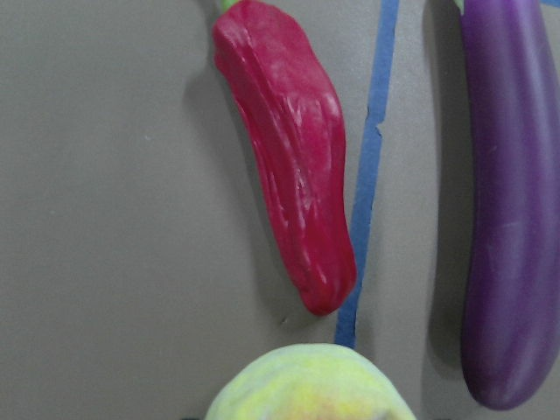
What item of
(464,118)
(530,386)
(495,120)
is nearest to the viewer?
(530,386)

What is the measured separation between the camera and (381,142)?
0.670 ft

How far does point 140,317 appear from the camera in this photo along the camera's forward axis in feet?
0.57

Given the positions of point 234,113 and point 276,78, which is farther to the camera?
point 234,113

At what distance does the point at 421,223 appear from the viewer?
199 millimetres

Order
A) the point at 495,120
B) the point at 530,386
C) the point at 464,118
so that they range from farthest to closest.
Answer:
the point at 464,118 > the point at 495,120 > the point at 530,386

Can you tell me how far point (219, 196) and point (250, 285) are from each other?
1.71 inches

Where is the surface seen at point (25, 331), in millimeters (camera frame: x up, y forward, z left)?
(-51, 166, 105)

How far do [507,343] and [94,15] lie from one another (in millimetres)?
237

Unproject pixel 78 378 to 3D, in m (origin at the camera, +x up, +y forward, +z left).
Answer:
(-0.070, 0.166, 0.083)

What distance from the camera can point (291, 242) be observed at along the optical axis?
16.5cm

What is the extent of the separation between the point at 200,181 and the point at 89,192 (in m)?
0.05

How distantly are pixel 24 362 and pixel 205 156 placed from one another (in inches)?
4.52

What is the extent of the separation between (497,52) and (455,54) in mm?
33

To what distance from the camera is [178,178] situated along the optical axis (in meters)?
0.19

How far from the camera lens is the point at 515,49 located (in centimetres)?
18.8

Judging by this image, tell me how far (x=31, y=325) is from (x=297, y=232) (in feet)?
0.38

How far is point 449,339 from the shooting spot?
19.0 centimetres

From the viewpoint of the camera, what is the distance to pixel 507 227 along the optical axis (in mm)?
171

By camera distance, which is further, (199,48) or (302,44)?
(199,48)

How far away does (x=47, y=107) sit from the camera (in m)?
0.18

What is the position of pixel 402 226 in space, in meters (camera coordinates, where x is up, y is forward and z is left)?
(-0.009, 0.197, -0.060)

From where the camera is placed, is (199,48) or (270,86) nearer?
(270,86)
